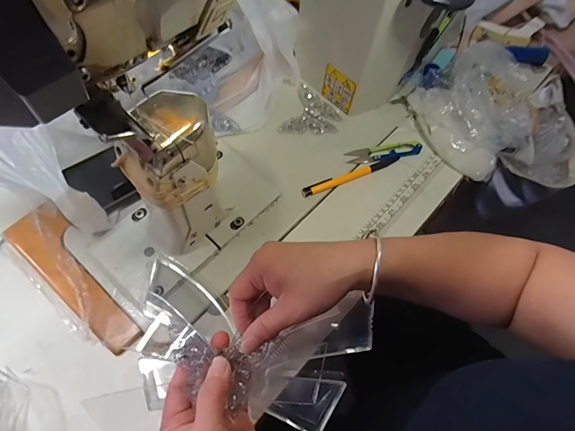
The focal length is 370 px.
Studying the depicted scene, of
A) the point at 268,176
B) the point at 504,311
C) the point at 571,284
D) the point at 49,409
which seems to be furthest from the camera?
the point at 268,176

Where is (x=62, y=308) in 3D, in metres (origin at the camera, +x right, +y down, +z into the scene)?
(-0.235, 0.098, 0.409)

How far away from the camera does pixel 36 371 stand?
0.384m

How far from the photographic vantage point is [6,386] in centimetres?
37.7

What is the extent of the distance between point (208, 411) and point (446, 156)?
0.402m

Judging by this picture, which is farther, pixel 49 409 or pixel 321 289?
pixel 49 409

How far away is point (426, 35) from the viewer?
45.3cm

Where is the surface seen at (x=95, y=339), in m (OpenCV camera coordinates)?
(-0.192, 0.125, 0.389)

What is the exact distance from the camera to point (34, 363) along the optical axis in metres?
0.388

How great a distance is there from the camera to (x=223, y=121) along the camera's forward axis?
1.595ft

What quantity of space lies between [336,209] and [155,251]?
0.813 ft

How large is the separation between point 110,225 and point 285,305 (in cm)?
24.0

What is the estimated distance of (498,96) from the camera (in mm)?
502

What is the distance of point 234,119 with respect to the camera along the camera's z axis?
0.490 m

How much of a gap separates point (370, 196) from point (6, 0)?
1.377 ft

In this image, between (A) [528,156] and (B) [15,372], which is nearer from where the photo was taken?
(B) [15,372]

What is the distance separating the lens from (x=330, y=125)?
506 mm

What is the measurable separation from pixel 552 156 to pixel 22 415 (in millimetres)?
733

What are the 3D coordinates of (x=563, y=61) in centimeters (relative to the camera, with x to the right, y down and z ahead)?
(46.2, -25.8, 58.5)

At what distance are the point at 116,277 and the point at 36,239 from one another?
0.099 meters

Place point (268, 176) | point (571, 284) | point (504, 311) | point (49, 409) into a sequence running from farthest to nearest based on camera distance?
point (268, 176), point (49, 409), point (504, 311), point (571, 284)

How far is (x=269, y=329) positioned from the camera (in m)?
0.299

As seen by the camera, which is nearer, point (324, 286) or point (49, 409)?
point (324, 286)
